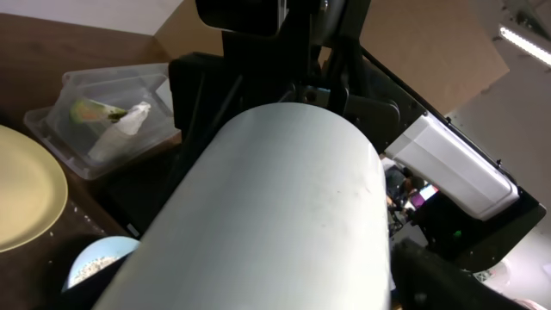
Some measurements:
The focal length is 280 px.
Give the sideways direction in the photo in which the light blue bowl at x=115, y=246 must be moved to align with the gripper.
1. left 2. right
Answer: 2
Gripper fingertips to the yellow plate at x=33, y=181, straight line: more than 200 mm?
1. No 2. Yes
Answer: 2
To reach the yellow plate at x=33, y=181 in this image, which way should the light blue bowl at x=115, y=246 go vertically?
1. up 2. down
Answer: 1
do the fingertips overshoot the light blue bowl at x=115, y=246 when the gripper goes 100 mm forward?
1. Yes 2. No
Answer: 2
